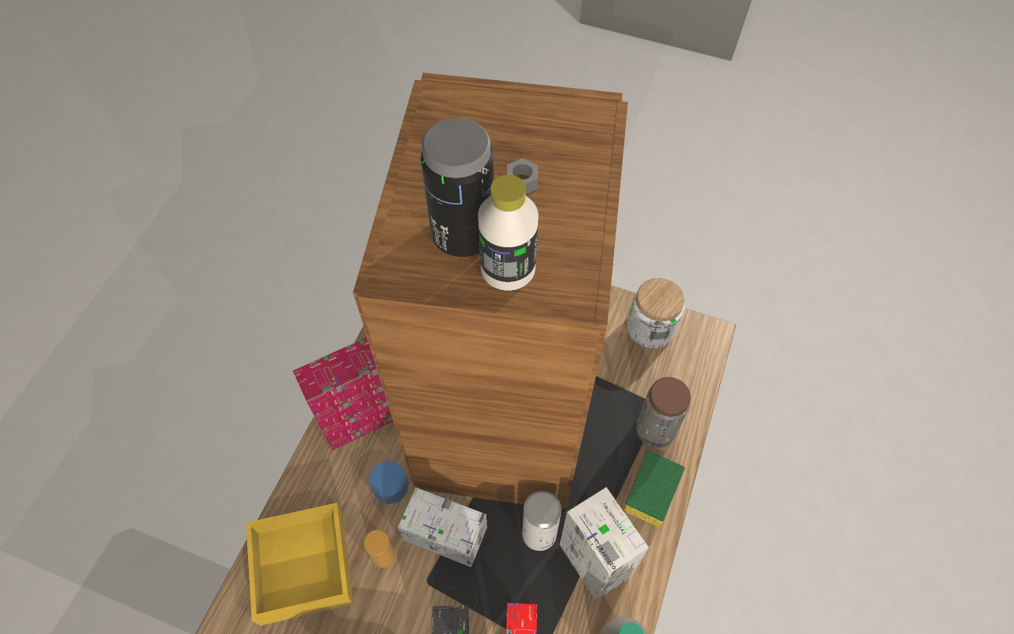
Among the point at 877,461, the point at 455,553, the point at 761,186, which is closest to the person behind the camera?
the point at 455,553

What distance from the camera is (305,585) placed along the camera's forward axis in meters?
1.173

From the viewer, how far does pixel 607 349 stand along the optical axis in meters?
1.381

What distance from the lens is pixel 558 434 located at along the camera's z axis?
0.974 meters

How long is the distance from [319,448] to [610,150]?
2.376 ft

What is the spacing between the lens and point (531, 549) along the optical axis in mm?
1202

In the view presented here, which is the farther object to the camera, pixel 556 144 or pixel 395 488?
pixel 395 488

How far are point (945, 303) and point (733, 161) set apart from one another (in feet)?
2.607

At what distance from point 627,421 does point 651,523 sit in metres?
0.174

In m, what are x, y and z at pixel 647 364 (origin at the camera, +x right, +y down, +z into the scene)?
(0.245, 0.084, 1.366)

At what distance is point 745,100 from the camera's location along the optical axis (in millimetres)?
2806

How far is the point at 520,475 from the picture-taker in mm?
1122

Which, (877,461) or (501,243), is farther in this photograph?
(877,461)

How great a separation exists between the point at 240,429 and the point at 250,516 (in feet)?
0.828

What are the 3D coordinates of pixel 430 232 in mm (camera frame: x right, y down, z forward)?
(-77, -85, 792)

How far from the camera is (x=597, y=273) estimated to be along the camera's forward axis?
0.767 meters

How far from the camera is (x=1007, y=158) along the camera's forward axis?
266.8 cm
